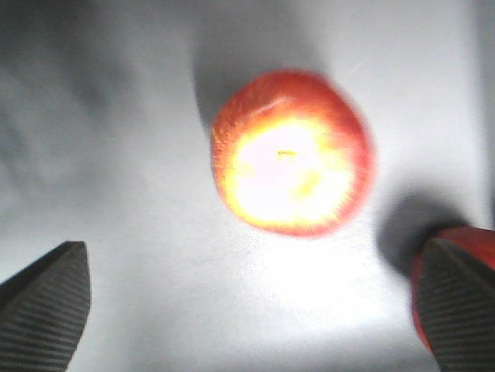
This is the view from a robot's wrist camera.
Could you work out how far sideways the hand has to go to line up with the apple at (291, 155), in inches? 0.6 inches right
Question for the scene: gripper goes 5.1 inches ahead in its facing direction — is the apple at (291, 155) still beyond it? Answer yes or no. No
